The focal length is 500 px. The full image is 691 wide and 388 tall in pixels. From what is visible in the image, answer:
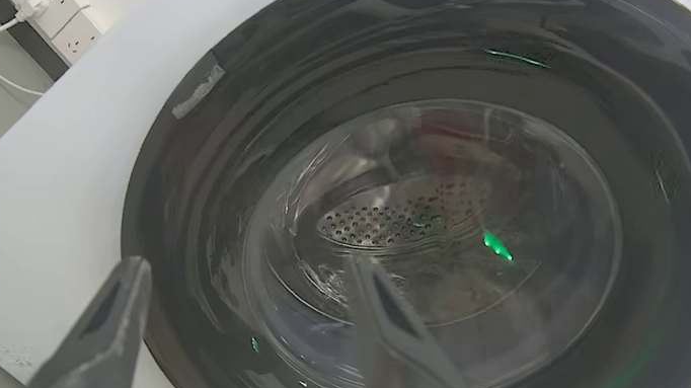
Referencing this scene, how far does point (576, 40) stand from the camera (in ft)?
1.101

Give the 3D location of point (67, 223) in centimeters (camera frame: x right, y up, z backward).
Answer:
(-24.9, -2.5, -41.3)

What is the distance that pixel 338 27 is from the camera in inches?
12.90

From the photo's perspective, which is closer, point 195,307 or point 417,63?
point 417,63

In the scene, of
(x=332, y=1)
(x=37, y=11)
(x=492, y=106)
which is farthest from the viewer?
(x=37, y=11)

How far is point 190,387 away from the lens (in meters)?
0.456

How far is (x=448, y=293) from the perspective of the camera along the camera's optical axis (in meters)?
0.500

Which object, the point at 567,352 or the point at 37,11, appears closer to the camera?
the point at 567,352

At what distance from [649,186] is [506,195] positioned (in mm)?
98

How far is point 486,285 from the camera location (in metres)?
0.489

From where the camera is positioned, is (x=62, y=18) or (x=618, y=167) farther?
(x=62, y=18)

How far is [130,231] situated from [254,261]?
115 millimetres

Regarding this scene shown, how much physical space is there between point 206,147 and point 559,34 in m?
0.238

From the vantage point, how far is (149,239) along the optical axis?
0.386m

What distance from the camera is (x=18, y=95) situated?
2.792 feet

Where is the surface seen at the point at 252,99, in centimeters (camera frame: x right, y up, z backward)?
(-6.4, 6.5, -34.3)

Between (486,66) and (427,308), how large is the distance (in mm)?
250

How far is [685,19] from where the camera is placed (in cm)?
33.0

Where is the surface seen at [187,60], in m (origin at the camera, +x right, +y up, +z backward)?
(-0.112, 0.096, -0.349)

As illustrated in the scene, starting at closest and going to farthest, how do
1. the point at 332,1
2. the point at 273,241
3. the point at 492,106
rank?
the point at 332,1, the point at 492,106, the point at 273,241

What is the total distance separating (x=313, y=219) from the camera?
465 mm

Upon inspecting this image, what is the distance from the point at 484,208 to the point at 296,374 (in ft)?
0.760

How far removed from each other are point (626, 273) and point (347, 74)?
270 millimetres
